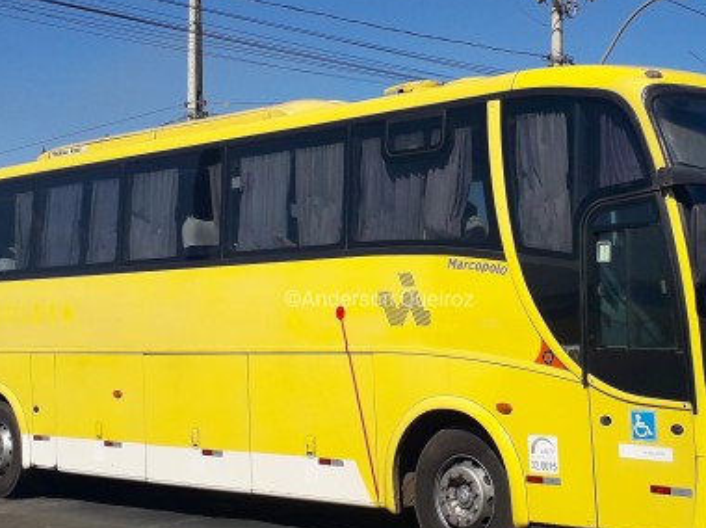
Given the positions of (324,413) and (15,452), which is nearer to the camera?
(324,413)

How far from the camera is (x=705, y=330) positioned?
768 cm

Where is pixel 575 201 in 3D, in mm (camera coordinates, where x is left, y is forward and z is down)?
(-1591, 8593, -446)

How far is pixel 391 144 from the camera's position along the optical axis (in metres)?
10.1

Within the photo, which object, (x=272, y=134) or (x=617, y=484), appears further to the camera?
(x=272, y=134)

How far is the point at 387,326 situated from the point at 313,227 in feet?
4.25

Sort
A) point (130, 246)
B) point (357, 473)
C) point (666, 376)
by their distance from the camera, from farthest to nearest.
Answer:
point (130, 246)
point (357, 473)
point (666, 376)

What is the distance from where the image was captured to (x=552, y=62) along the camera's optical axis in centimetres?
2962

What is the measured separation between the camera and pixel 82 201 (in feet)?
43.8

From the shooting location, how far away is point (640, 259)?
811cm

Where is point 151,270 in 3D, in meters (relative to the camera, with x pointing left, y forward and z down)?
(2.06, 12.34, 0.07)

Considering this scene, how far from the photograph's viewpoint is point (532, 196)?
8.91 metres

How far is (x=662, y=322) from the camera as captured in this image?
7895mm

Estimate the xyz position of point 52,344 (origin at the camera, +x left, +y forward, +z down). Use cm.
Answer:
(339, 1364, 91)

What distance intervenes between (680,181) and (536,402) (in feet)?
6.40

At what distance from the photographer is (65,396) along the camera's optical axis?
13512 millimetres

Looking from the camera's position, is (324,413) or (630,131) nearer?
(630,131)

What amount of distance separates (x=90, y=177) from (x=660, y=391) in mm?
7569

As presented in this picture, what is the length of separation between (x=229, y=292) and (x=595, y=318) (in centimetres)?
419

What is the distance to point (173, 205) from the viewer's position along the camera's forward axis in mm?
12134

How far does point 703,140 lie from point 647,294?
1.19m

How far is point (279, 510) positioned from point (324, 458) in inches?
106

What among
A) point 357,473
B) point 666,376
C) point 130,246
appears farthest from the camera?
point 130,246
